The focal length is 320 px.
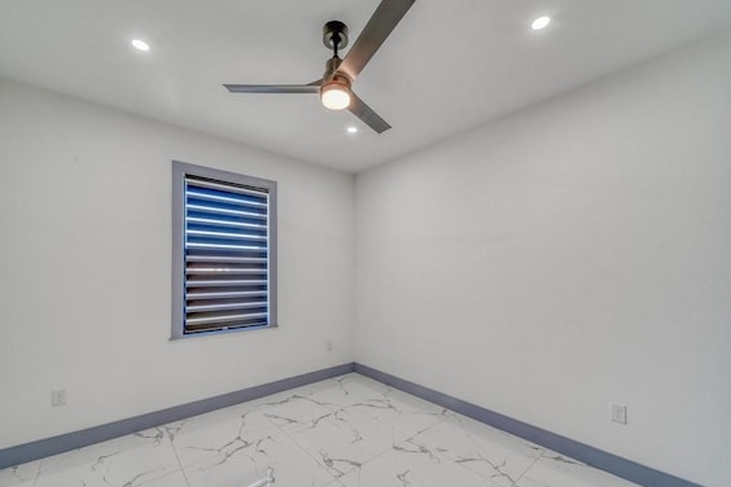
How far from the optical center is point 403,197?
12.1ft

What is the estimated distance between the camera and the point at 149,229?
268cm

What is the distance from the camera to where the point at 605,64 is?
7.26ft

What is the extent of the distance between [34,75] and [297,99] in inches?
71.0

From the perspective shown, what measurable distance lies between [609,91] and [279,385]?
3892 mm

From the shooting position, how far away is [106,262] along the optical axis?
2456mm

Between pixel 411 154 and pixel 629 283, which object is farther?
pixel 411 154

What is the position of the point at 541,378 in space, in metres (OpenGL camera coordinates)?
(1.37, -1.07, -2.51)

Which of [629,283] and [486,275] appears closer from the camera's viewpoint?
[629,283]

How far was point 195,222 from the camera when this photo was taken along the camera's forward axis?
9.68 feet

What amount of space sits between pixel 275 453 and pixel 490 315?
2.08 m

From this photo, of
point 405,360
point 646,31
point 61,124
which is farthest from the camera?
point 405,360

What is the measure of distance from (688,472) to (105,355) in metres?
4.06

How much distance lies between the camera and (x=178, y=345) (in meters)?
2.78

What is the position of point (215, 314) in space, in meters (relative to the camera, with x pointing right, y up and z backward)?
(-1.50, -0.71, -3.04)

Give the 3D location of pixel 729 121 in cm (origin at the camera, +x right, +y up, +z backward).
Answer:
(206, 69, -193)

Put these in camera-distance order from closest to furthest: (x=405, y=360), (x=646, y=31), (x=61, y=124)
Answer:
(x=646, y=31), (x=61, y=124), (x=405, y=360)

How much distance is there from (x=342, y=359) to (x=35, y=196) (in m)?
3.37

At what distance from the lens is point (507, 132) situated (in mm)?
2855

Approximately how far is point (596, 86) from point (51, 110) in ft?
13.2

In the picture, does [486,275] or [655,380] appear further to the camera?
[486,275]

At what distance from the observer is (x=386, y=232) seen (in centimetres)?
386

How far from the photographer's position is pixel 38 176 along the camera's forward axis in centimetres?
222
